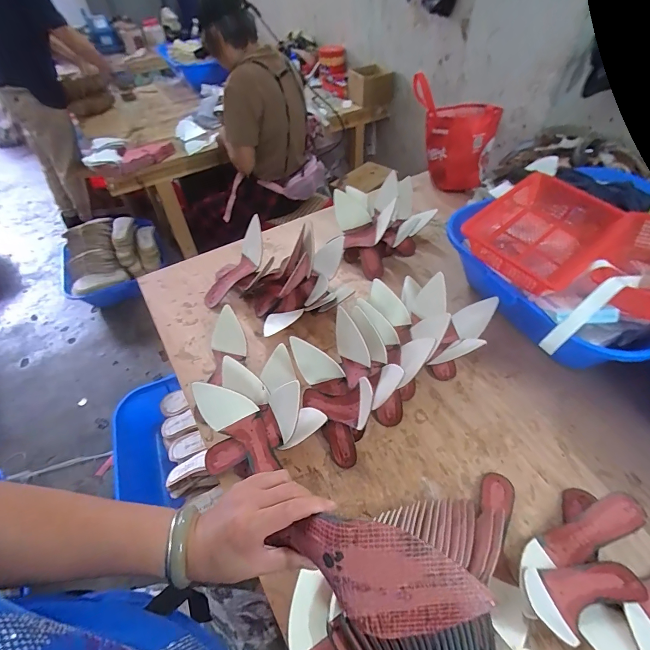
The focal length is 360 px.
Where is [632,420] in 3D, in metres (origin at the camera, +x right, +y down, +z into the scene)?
(0.617, 0.191, 0.730)

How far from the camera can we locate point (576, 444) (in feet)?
2.317

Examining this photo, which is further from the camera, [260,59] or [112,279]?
[112,279]

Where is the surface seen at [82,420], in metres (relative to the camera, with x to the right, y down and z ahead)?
(-1.072, 0.421, 1.608)

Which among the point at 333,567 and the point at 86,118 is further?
the point at 86,118

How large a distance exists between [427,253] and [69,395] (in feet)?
5.618

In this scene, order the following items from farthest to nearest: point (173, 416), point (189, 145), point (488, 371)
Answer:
point (189, 145) → point (173, 416) → point (488, 371)

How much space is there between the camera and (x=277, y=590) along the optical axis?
0.558 metres

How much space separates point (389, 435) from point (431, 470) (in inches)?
3.89

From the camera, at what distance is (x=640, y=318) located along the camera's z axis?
2.182 ft

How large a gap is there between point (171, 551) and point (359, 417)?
1.201 feet

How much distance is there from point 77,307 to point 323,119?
1677 mm

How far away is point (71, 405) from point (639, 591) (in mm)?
1964

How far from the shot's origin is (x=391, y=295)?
793 millimetres

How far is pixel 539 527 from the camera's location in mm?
610

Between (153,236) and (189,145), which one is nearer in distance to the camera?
(189,145)

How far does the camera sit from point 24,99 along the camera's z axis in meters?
1.822

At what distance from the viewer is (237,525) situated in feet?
1.085

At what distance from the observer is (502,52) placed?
4.470 feet

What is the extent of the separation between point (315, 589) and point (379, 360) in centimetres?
39.7

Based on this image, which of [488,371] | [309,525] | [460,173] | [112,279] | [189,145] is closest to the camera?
[309,525]

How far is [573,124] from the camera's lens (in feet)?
4.212

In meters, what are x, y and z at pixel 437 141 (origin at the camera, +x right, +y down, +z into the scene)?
(0.391, -0.641, 1.269)
